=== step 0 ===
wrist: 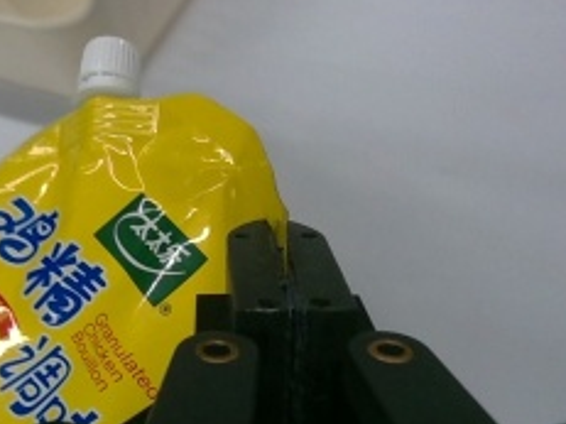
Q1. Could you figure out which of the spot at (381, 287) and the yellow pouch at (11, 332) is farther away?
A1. the spot at (381, 287)

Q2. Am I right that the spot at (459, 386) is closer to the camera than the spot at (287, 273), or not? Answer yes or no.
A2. yes

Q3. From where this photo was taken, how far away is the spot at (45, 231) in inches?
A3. 5.8 in

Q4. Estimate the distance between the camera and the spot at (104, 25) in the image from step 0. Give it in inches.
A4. 8.1 in

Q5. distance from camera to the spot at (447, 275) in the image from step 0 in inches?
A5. 7.4 in

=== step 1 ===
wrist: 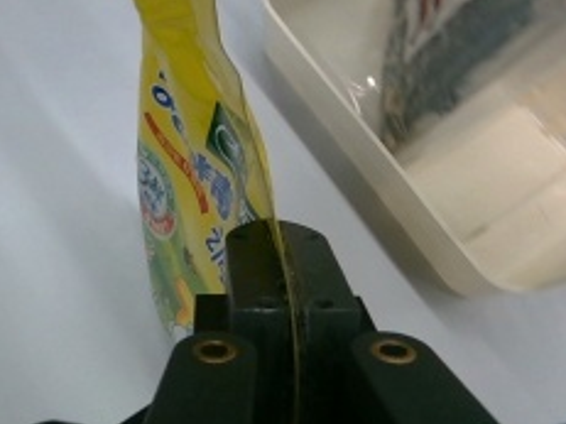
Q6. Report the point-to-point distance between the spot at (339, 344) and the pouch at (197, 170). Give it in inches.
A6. 3.5 in

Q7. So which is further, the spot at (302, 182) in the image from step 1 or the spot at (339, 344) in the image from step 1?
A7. the spot at (302, 182) in the image from step 1

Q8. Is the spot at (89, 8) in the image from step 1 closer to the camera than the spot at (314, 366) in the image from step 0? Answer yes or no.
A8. no

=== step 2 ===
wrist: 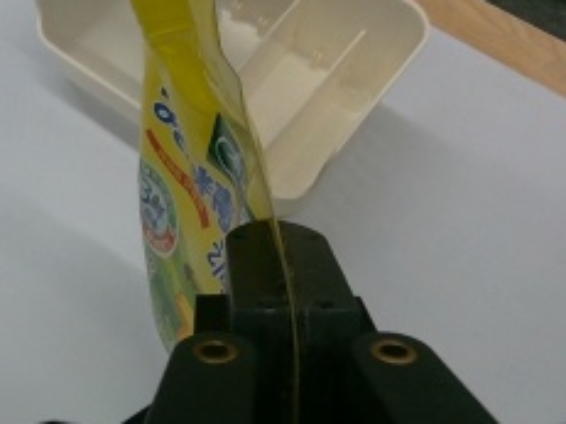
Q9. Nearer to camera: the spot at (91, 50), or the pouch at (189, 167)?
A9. the pouch at (189, 167)

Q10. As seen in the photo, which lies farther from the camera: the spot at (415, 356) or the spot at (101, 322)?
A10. the spot at (101, 322)

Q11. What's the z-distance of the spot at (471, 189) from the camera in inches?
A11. 15.6 in

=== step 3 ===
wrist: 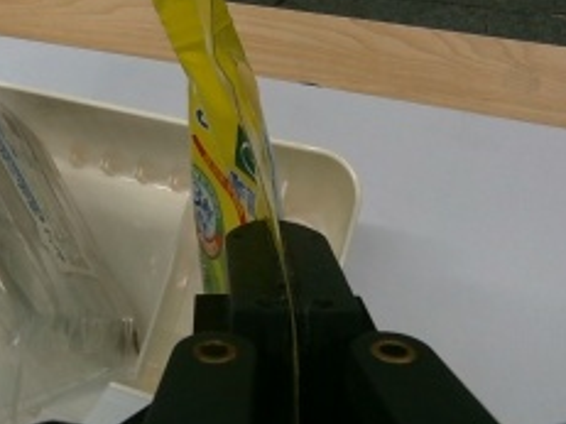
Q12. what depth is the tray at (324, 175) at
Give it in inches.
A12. 10.9 in

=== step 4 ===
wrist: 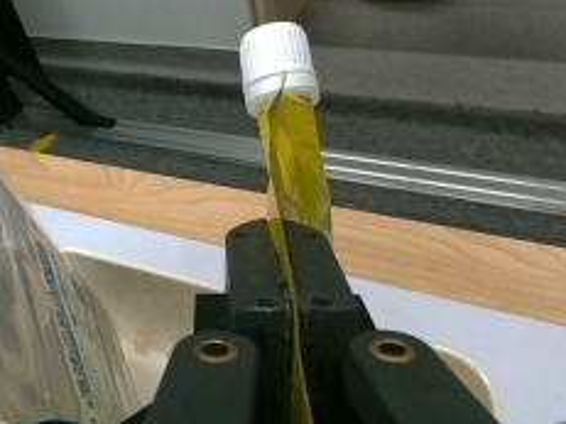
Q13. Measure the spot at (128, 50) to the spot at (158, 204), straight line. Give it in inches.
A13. 50.9 in

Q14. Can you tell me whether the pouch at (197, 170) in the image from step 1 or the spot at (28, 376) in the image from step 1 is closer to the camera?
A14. the pouch at (197, 170) in the image from step 1

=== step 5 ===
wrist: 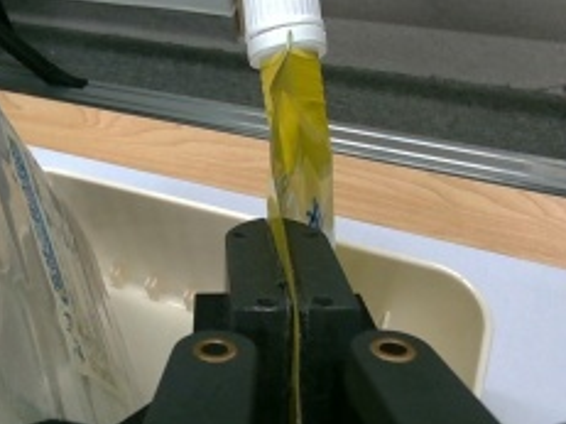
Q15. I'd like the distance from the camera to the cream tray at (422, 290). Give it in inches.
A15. 8.8 in

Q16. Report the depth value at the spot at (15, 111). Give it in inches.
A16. 18.0 in

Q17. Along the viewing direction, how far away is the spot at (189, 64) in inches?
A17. 56.2 in

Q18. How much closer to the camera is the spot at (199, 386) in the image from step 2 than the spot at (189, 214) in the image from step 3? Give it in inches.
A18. 11.3 in

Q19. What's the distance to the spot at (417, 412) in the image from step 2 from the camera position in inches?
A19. 2.4 in

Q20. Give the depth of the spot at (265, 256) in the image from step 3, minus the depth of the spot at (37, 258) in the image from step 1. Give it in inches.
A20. -7.0 in

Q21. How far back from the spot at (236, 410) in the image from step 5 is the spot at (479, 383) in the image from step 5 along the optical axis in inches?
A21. 5.1 in

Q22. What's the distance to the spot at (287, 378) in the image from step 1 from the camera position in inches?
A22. 3.2 in

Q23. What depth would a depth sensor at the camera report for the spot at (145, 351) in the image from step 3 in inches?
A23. 12.3 in

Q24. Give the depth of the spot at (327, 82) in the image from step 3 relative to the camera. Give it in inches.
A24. 15.8 in

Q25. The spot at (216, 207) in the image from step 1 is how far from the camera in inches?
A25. 6.1 in

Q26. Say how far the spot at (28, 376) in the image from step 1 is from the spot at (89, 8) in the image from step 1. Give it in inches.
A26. 9.4 in

